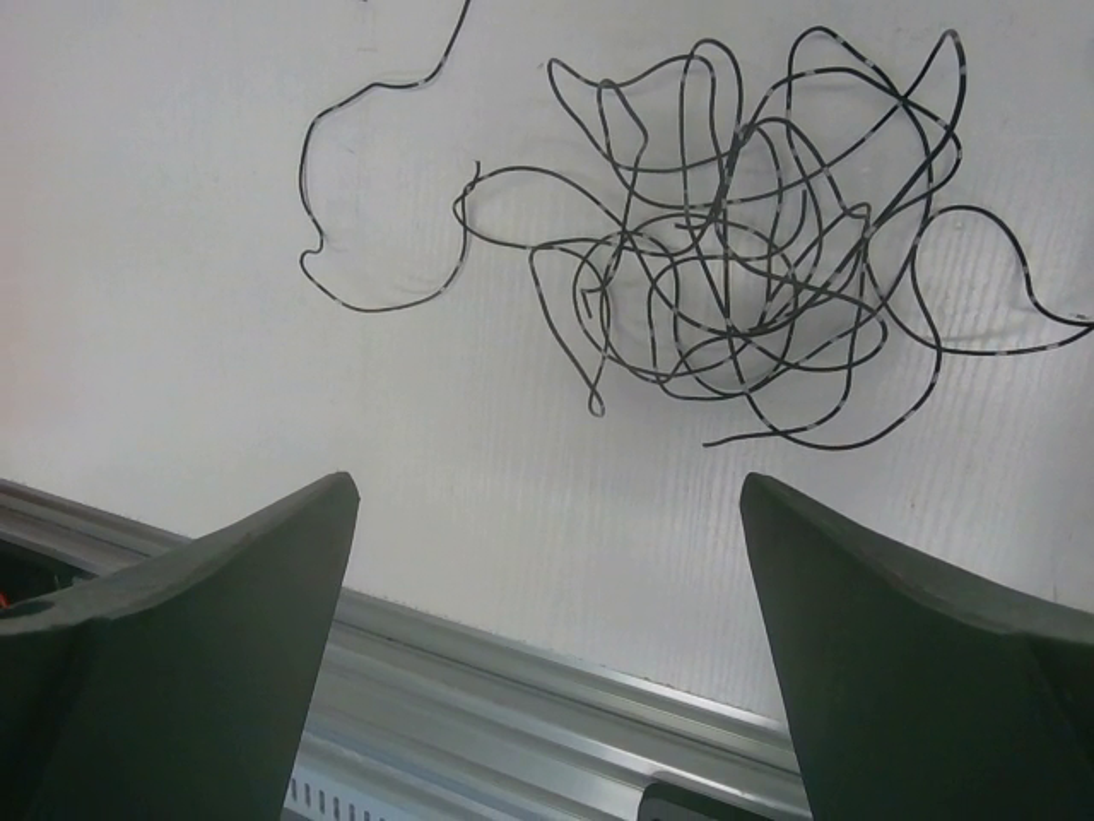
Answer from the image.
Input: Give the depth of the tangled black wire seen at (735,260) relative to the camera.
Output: Estimated at 25.3 cm.
